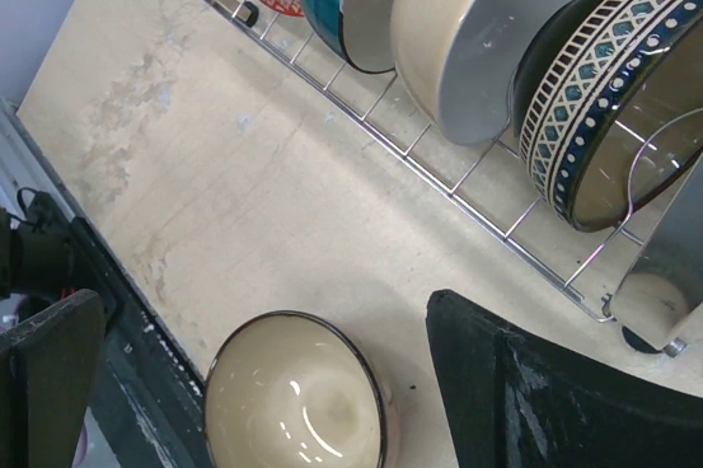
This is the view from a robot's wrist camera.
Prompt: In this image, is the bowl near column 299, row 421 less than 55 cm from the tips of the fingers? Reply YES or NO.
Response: YES

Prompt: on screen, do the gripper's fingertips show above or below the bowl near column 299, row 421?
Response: above

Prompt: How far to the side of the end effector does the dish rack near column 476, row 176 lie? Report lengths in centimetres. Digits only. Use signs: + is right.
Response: +13.0

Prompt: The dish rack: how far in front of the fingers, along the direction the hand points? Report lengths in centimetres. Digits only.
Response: 16.7

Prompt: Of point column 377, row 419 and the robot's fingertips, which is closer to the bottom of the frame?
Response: point column 377, row 419

